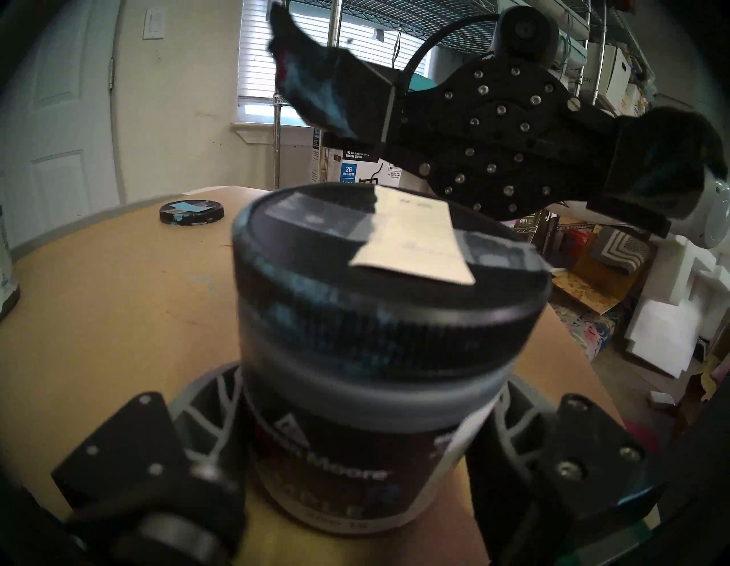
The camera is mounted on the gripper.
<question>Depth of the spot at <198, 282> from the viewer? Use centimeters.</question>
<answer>18.6</answer>
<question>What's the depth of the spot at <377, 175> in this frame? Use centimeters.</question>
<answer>77.2</answer>
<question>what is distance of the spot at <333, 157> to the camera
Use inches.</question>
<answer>28.4</answer>
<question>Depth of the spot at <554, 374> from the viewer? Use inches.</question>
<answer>5.9</answer>
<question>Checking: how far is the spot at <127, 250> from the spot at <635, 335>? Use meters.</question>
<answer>2.094</answer>
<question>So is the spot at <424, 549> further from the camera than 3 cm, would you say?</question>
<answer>Yes</answer>
